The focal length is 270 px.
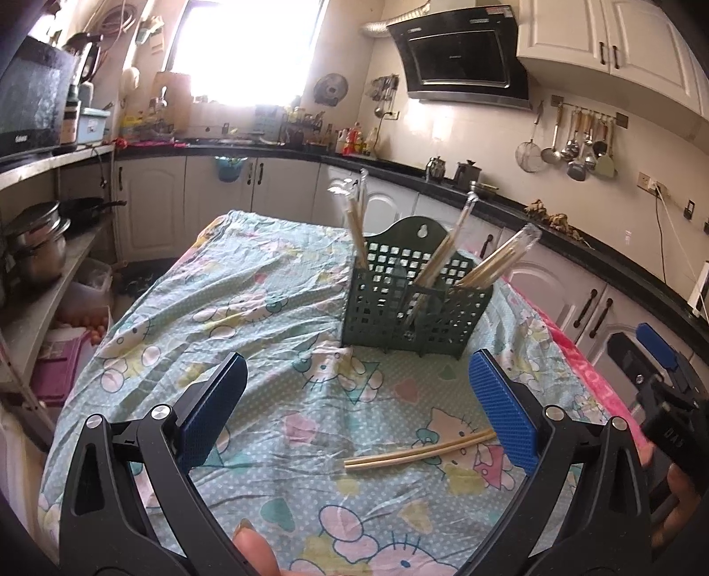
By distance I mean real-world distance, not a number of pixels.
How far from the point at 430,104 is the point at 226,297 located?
5.888ft

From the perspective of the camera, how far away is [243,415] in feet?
0.691

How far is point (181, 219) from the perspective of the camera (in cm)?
125.6

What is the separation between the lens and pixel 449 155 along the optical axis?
146.3 cm

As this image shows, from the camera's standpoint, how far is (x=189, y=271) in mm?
398

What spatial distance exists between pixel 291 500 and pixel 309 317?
24.6 centimetres

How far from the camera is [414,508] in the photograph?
0.159 m

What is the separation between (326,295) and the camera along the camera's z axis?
16.93 inches

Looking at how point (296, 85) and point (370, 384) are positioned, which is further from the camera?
point (296, 85)

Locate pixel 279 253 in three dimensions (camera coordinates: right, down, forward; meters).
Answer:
(-0.147, -0.057, 0.527)

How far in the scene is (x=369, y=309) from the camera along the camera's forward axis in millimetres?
314

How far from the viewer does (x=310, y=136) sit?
1873 millimetres

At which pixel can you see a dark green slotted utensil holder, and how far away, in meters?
[417,306], 0.315 meters

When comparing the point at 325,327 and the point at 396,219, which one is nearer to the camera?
the point at 325,327

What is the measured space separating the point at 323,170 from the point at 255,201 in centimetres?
45.6

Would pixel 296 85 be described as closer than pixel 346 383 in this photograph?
No

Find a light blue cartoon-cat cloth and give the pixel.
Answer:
[266,310]

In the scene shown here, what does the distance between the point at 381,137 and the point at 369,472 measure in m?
2.148

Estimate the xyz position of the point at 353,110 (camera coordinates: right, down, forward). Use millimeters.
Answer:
(-2, -1465, 1996)
